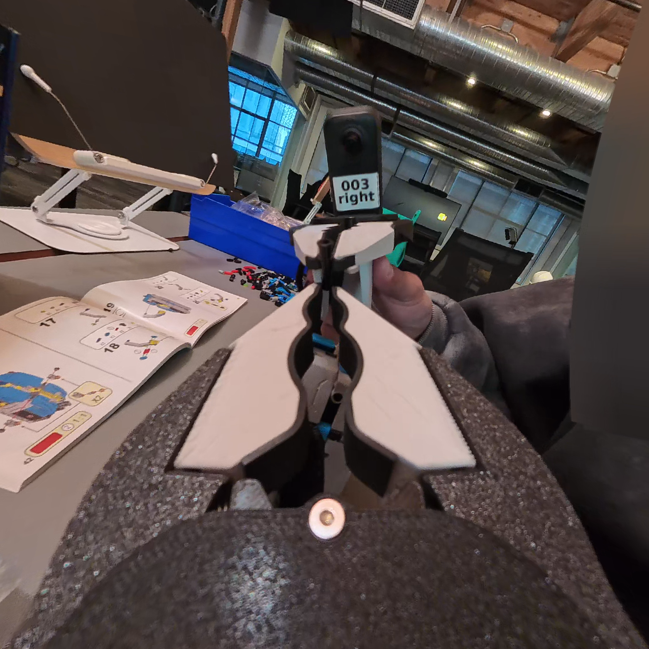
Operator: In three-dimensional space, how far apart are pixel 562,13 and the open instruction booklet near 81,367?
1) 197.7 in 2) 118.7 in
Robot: 1
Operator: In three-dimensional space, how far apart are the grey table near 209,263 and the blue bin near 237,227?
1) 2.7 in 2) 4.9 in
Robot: 2
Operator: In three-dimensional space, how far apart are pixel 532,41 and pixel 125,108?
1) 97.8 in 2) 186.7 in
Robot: 2
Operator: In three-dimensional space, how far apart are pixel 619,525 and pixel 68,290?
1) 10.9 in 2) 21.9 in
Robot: 2
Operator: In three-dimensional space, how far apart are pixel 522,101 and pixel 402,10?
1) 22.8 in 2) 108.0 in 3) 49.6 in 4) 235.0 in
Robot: 2
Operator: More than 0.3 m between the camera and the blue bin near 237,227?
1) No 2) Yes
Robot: 2
